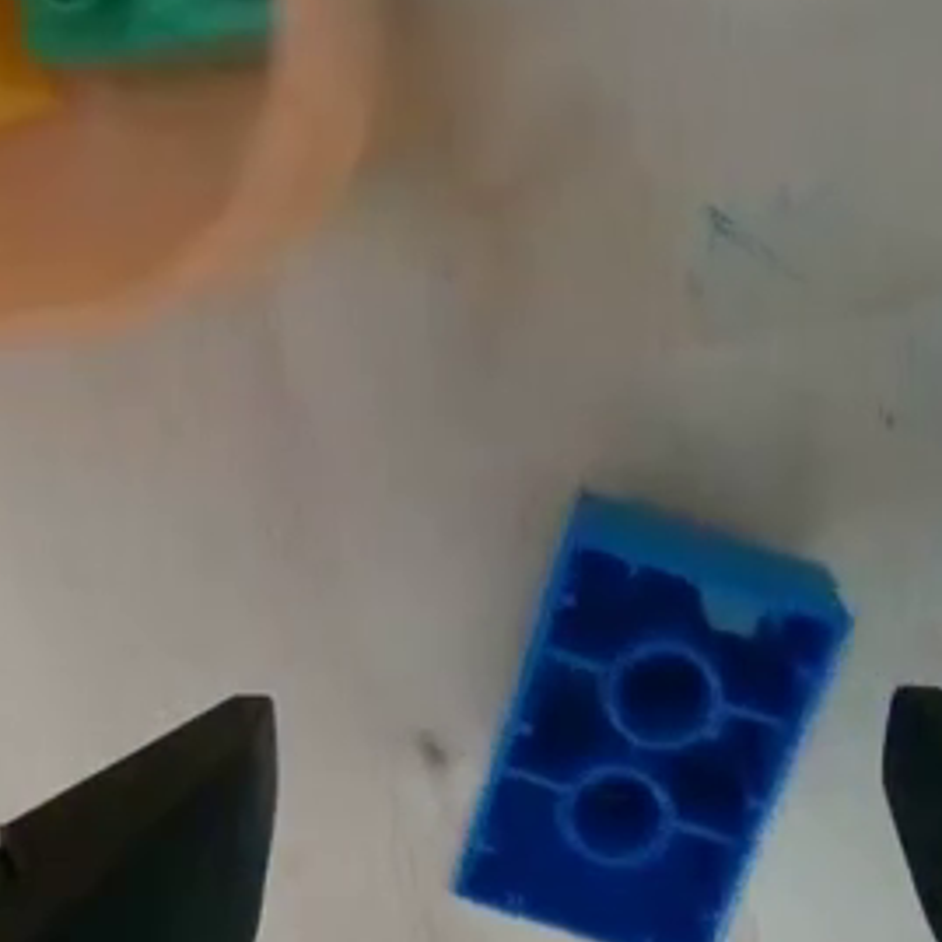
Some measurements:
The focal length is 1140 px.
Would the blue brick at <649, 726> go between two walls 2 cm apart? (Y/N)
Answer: N
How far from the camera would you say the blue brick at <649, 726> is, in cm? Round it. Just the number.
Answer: 13
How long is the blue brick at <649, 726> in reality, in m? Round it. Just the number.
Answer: 0.05
